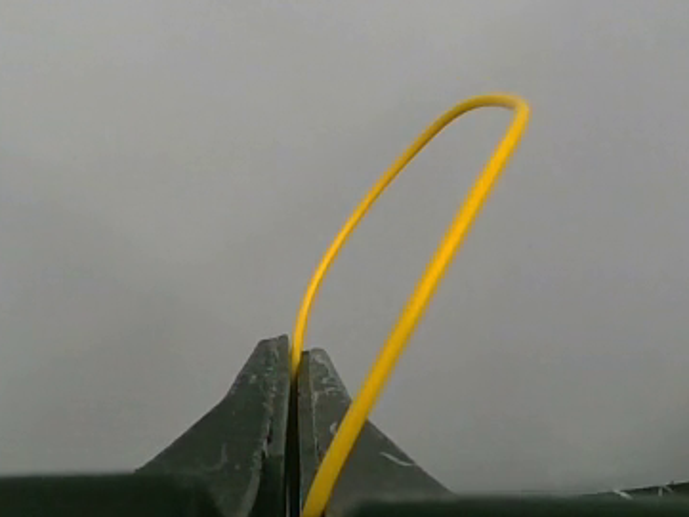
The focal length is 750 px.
Tell me the distance from the camera to point (56, 441). (Unit: centimetres) Answer in JSON. -> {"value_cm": 54.3}
What distance is point (512, 283) from the camera at in centimetres? Answer in JSON. -> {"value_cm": 50.8}
Find the distance between point (25, 292) and point (100, 330). (Unit: centimetres) Answer in JSON. -> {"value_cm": 5.4}
